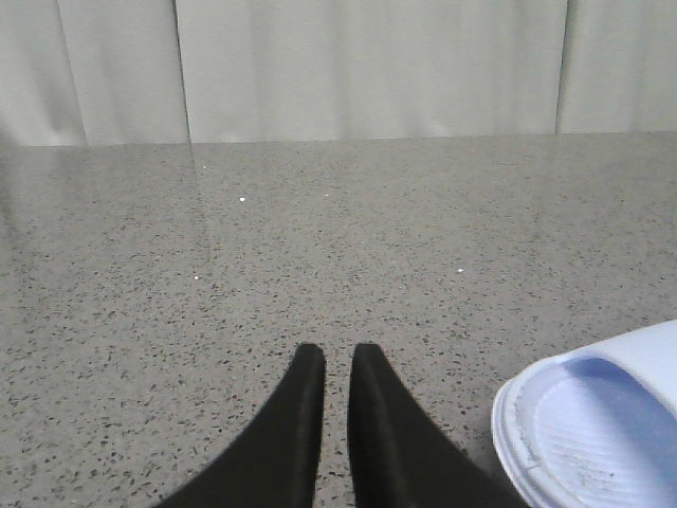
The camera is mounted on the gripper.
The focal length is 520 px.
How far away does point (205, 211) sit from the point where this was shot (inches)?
16.7 inches.
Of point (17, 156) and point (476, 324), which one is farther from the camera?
Point (17, 156).
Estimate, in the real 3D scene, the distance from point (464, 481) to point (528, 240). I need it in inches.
12.6 inches.
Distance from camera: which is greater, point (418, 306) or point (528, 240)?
Point (528, 240).
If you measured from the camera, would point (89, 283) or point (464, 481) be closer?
Point (464, 481).
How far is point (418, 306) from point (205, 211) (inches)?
8.3 inches.
